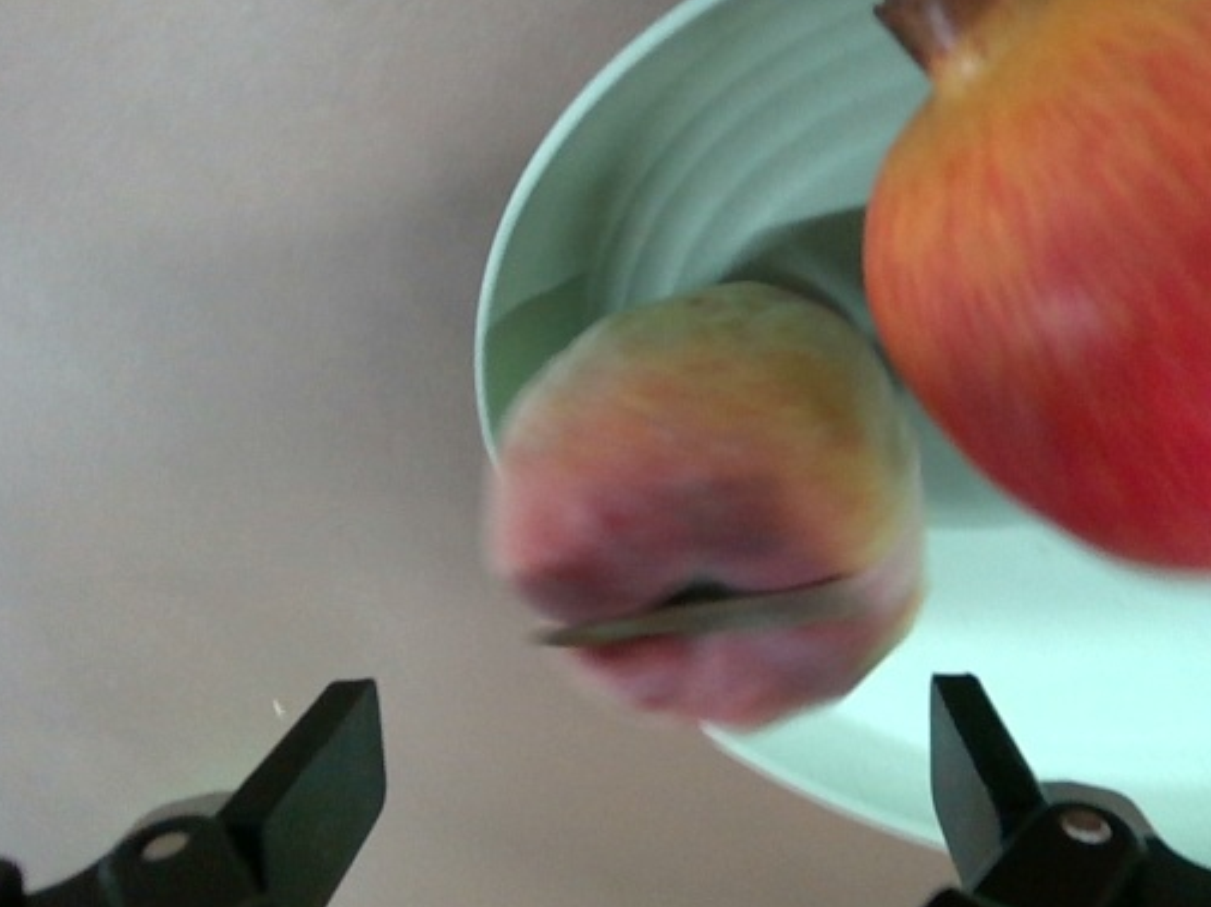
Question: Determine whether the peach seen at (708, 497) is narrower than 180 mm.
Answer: Yes

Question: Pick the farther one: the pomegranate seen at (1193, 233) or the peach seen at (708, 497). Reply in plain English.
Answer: Seen from the camera, of the pomegranate seen at (1193, 233) and the peach seen at (708, 497) the further one is the peach.

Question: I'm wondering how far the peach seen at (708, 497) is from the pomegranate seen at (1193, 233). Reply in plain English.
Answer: From the pomegranate seen at (1193, 233) to the peach seen at (708, 497) it is 83 mm.

